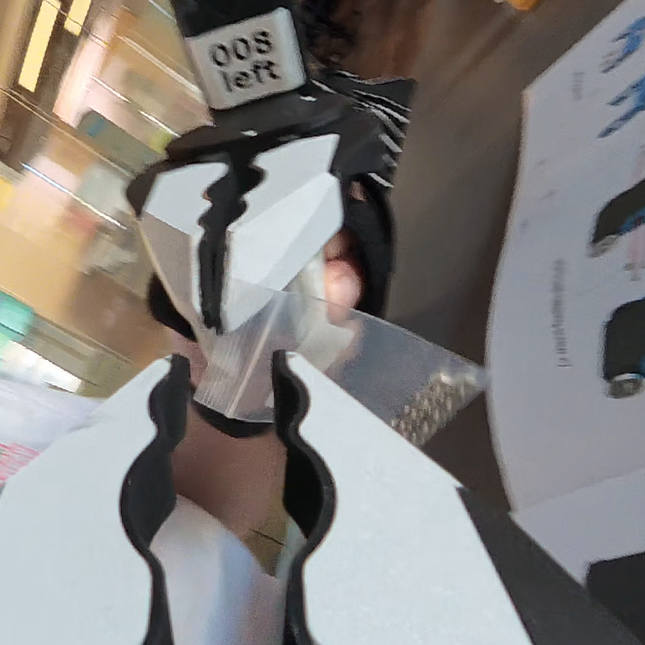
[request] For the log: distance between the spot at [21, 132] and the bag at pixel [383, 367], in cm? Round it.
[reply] 547 cm.
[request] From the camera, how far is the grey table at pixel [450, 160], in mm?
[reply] 342 mm.
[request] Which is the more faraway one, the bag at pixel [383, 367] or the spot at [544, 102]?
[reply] The spot at [544, 102].
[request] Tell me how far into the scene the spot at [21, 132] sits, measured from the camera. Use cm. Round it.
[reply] 492 cm.
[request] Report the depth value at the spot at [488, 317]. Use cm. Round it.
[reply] 23 cm.
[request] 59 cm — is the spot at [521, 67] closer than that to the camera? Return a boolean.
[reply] True
